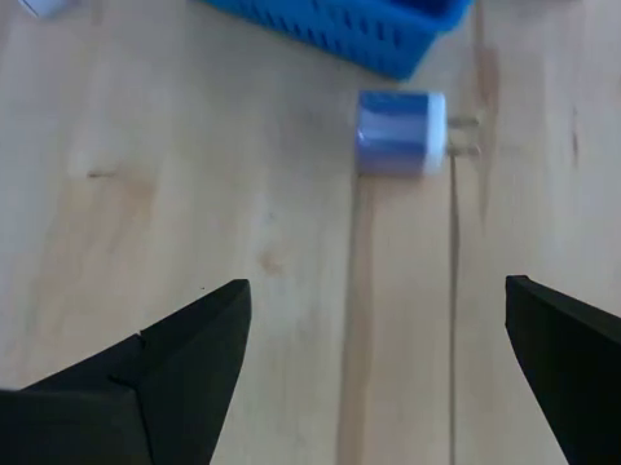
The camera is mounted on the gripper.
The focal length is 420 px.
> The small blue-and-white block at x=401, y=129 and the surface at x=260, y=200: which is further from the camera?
the surface at x=260, y=200
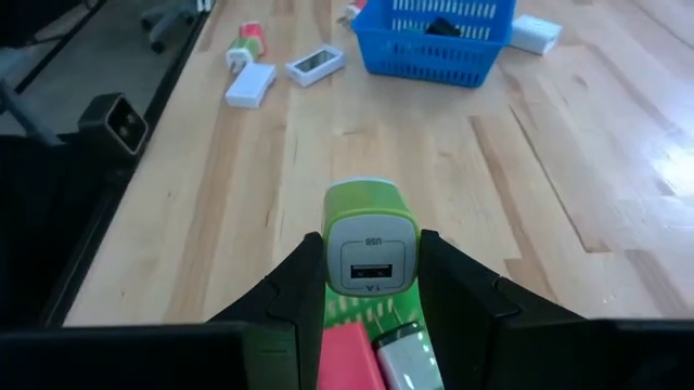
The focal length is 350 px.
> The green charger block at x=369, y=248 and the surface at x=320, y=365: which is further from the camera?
the surface at x=320, y=365
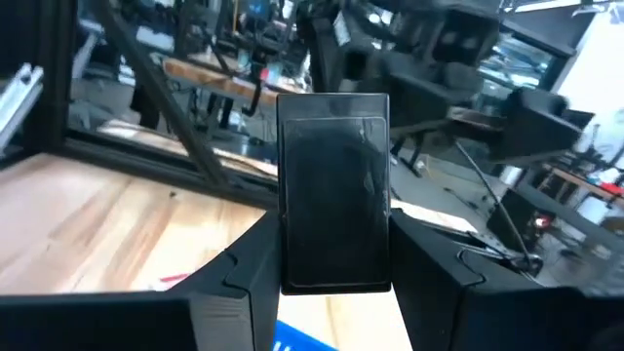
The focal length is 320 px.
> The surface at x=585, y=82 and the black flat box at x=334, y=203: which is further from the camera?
the surface at x=585, y=82
